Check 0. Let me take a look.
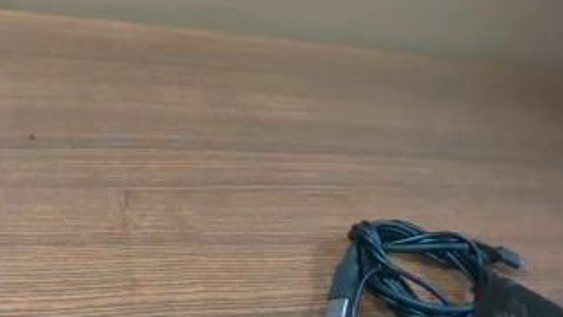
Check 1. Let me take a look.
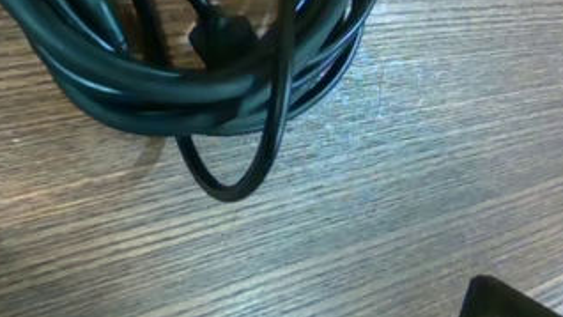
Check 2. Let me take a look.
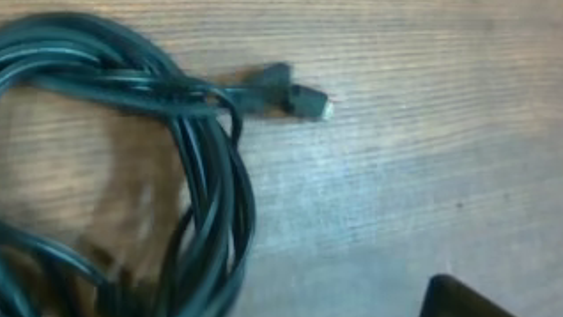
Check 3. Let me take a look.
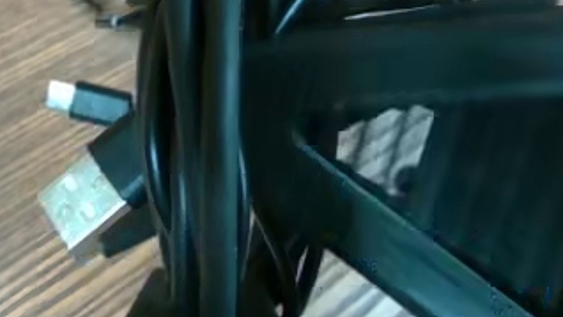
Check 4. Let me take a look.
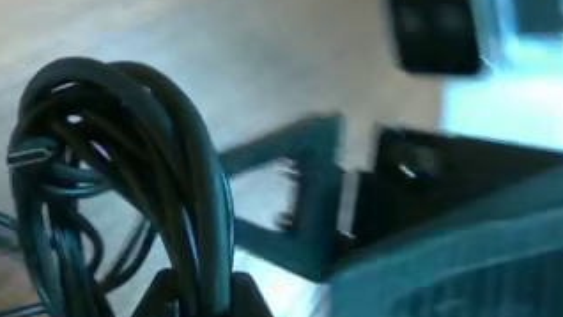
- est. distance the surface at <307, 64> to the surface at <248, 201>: 13.5 cm
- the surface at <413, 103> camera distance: 57.3 cm
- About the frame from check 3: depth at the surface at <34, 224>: 21.9 cm
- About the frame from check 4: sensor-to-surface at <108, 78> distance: 10.4 cm
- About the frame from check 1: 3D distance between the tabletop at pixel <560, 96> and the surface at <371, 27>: 9.0 cm
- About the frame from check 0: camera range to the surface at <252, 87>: 54.5 cm
